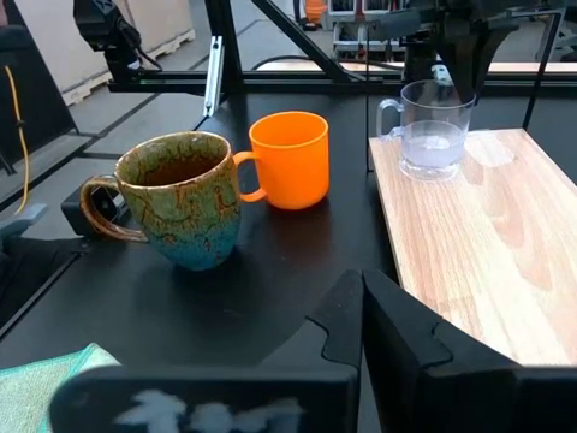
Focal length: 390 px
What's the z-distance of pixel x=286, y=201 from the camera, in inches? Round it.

Around 17 inches.

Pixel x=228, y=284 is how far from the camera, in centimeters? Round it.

Around 38 centimeters.

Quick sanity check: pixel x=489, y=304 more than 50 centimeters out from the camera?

No.

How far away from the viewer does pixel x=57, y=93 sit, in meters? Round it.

Around 2.62 meters.

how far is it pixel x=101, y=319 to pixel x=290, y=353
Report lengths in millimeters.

Around 350 millimeters.

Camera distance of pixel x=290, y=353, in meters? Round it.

Around 0.06 meters.

